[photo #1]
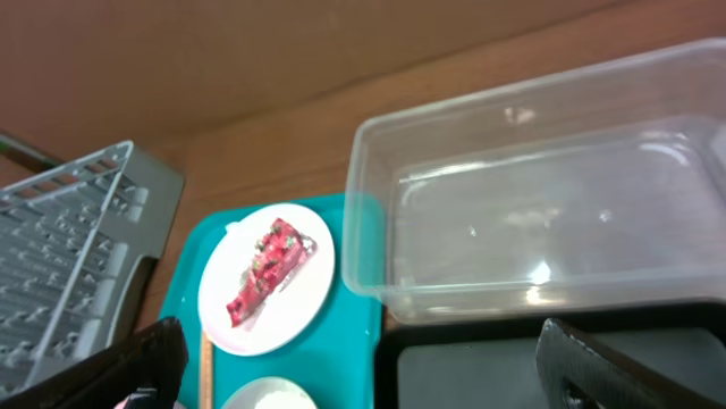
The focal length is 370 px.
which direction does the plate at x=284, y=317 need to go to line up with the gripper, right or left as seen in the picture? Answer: Right
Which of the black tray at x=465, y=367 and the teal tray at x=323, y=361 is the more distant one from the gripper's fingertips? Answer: The teal tray
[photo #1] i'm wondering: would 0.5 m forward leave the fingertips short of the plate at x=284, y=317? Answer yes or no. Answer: No
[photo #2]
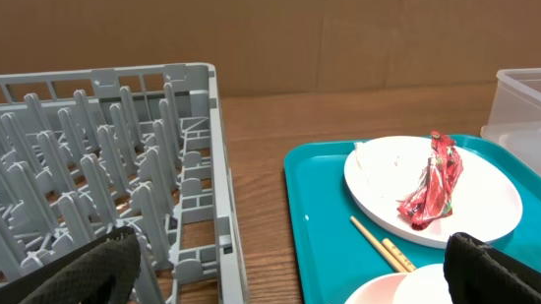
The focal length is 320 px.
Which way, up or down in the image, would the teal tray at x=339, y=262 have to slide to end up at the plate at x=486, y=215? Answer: Up
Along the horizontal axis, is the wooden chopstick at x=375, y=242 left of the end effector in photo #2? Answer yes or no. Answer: No
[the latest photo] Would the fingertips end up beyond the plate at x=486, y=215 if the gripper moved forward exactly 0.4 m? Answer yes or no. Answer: Yes
